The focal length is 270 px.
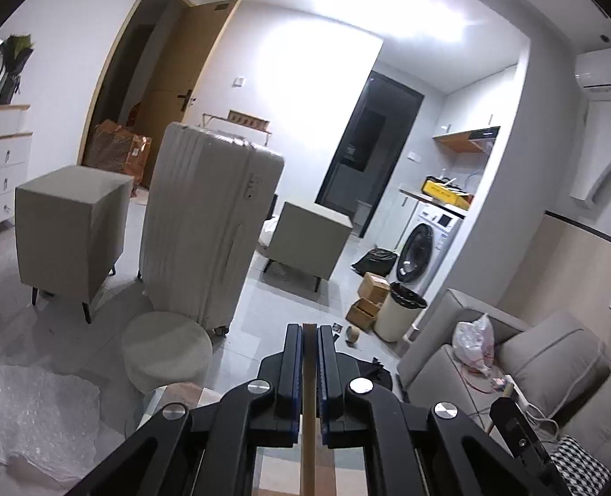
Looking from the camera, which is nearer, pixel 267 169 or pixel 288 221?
pixel 267 169

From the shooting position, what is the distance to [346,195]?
3577 mm

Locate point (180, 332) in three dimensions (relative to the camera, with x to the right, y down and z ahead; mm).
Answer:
(-373, 245, 724)

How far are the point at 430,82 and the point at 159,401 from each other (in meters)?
3.76

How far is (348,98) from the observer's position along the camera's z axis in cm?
240.0

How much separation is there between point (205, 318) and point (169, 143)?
25.36 inches

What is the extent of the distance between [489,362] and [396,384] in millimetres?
462

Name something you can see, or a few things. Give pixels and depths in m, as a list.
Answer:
- grey sofa [529,364]: 0.721 m
- round stool [167,355]: 0.625 m
- thin wooden stick [308,430]: 0.105 m
- white suitcase [211,230]: 0.768 m

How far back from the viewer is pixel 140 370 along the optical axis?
54.5cm

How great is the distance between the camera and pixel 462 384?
2.367 feet

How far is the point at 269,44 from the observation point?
86.17 inches

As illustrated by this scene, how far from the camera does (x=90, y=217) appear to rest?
610 millimetres

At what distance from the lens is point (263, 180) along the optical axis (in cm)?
79.4

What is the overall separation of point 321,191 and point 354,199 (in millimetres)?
816

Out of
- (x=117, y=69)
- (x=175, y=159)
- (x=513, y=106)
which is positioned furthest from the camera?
(x=117, y=69)

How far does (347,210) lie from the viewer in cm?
367.3

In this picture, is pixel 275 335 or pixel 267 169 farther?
pixel 275 335

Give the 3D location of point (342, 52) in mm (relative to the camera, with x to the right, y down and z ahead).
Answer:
(366, -1983, 2223)
